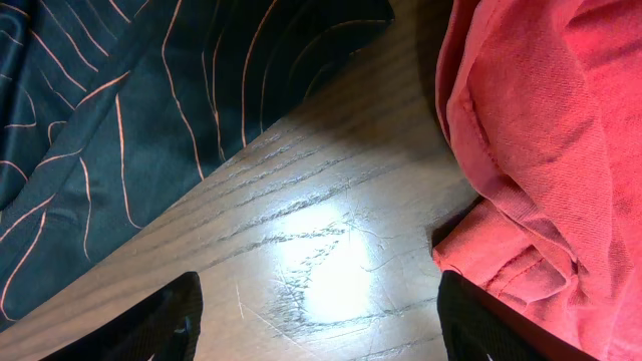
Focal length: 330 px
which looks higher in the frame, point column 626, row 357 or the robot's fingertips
The robot's fingertips
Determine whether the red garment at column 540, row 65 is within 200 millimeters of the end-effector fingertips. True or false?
True
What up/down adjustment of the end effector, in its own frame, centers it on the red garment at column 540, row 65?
61 millimeters up
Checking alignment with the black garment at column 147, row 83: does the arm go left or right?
Left
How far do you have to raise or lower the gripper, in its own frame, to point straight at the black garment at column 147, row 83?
53 millimeters up
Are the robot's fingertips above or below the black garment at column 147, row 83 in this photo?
Below
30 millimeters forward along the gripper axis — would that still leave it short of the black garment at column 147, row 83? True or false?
True
